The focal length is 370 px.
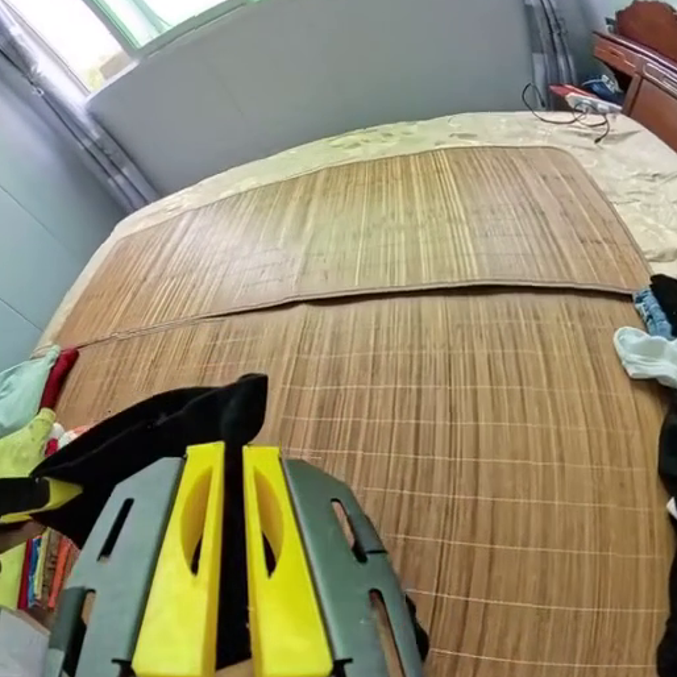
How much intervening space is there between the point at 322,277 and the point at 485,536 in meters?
0.60

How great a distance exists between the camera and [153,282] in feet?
3.60

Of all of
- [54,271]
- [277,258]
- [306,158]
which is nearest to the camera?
[277,258]

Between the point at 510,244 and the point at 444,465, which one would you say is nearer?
the point at 444,465

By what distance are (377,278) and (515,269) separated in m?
0.27

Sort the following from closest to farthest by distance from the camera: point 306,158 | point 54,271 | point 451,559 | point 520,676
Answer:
point 520,676 < point 451,559 < point 306,158 < point 54,271

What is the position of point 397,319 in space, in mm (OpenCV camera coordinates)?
(105, -36, 688)

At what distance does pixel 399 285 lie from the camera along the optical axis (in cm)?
74.7

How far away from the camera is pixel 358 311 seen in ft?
2.37

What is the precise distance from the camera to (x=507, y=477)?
448mm

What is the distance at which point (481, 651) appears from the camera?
0.30 meters

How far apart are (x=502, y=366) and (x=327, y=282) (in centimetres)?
39.9

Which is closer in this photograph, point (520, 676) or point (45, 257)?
point (520, 676)

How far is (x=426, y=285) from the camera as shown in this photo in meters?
0.72

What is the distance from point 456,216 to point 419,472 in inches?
24.34

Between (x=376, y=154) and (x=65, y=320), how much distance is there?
1265mm

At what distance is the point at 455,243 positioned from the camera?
0.80 metres

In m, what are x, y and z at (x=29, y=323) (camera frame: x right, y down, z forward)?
(-1.713, -0.225, 1.673)

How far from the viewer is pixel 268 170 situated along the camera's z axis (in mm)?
1392

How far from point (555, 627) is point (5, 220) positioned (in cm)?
268.8

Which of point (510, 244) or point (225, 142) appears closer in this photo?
point (510, 244)

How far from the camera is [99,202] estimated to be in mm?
2258

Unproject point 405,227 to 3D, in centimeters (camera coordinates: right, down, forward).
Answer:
(15.8, -26.0, 88.1)
